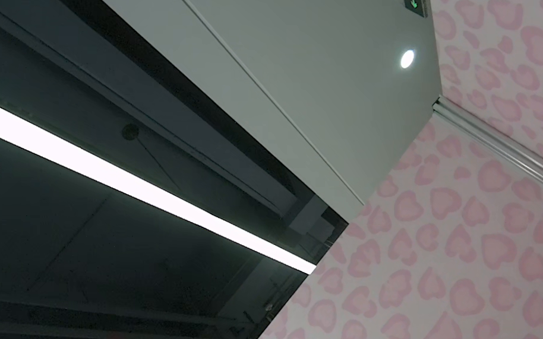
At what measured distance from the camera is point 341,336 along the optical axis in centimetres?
85.0

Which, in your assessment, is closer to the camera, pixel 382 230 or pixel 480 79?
pixel 480 79

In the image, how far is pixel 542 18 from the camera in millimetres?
505

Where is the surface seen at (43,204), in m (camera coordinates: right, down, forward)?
(-1.273, 0.204, 2.668)

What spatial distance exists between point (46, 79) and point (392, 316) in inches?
83.75

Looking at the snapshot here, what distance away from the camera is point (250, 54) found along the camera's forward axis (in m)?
1.948

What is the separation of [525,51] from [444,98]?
317 millimetres

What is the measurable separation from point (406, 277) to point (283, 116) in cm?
152.9

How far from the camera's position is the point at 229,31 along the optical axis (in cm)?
183.5

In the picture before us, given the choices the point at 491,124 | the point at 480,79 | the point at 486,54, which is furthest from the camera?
the point at 491,124

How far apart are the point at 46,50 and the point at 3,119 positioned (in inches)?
21.95

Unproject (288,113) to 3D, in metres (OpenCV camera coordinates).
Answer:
(0.117, -0.285, 2.270)

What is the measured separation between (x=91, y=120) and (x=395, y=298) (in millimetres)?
2185

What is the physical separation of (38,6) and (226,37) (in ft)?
2.414

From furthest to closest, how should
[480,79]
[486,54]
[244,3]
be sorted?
1. [244,3]
2. [480,79]
3. [486,54]

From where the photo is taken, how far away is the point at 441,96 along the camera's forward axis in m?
0.896

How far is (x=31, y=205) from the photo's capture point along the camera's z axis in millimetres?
2634

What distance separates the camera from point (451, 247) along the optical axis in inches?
31.32

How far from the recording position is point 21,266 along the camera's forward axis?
109.57 inches

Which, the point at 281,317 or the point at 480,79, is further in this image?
the point at 281,317

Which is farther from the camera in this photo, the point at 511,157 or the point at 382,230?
the point at 382,230

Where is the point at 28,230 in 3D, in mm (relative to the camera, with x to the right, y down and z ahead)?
(-1369, 349, 2698)

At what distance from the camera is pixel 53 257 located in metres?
2.882
